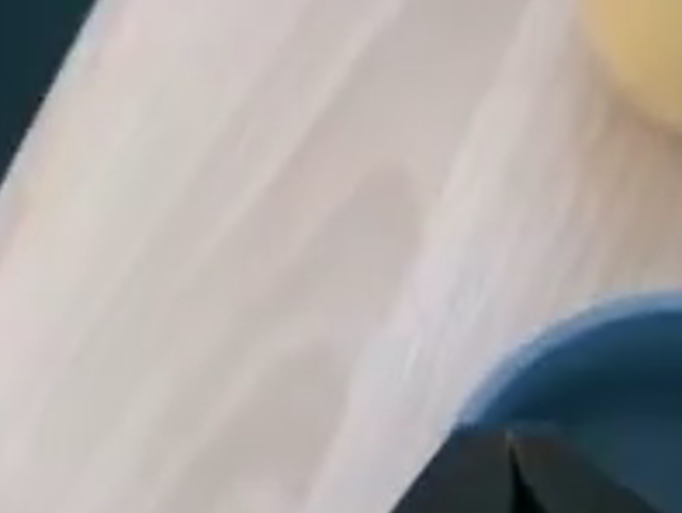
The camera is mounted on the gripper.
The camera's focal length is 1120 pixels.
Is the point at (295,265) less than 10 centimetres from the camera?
nope
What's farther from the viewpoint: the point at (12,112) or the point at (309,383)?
point at (12,112)
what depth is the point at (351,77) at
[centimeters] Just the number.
29.2
